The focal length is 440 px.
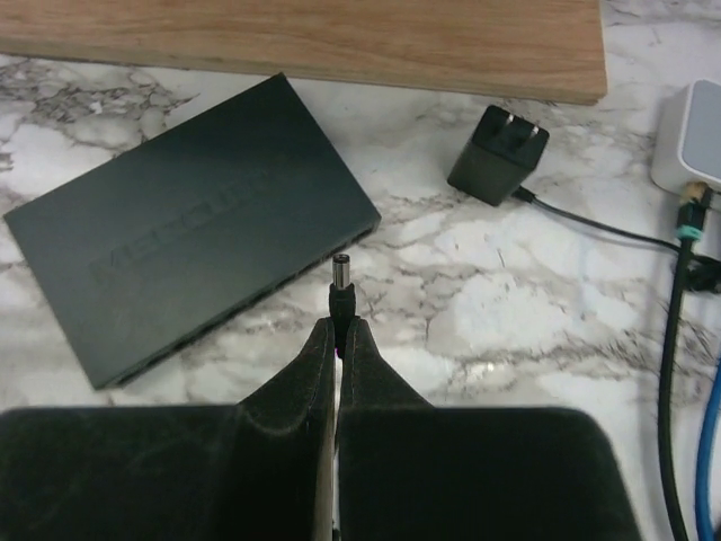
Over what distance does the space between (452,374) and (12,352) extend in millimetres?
226

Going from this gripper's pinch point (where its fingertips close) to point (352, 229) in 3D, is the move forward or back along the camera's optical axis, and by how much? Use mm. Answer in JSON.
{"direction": "forward", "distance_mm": 75}

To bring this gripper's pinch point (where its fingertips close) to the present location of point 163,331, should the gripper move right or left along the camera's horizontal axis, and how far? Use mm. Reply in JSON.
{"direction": "left", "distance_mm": 87}

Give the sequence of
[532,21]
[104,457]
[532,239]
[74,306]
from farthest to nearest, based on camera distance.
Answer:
[532,21], [532,239], [74,306], [104,457]

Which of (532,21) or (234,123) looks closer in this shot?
(234,123)

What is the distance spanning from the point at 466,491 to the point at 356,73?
10.55 inches

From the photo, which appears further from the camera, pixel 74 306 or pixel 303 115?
pixel 303 115

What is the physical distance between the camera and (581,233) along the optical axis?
0.26 meters

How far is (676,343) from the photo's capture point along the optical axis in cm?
24.9

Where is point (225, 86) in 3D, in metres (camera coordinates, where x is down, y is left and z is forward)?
(-0.113, 0.083, 0.265)

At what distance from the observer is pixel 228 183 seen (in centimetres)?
22.5

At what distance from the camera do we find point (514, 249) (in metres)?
0.26

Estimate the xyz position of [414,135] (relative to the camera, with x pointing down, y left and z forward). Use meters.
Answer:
(-0.083, -0.031, 0.267)

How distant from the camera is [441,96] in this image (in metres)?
0.28

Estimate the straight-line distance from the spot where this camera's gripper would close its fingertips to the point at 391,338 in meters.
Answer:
0.09

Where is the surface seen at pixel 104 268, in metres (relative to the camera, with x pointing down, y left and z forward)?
(-0.002, 0.124, 0.210)

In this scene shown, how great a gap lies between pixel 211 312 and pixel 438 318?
0.12 metres

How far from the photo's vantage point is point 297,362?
0.10 m

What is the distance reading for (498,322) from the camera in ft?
0.80

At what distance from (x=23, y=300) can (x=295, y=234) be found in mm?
148

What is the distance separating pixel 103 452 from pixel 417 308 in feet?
0.71

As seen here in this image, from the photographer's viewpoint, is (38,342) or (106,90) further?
(106,90)

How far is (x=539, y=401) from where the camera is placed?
0.775 feet

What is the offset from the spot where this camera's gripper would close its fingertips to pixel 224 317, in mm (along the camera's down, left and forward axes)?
(2, 61, 66)

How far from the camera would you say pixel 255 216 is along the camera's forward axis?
222 mm

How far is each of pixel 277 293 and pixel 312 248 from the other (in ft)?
0.12

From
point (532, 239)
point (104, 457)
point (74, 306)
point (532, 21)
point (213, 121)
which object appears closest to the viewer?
point (104, 457)
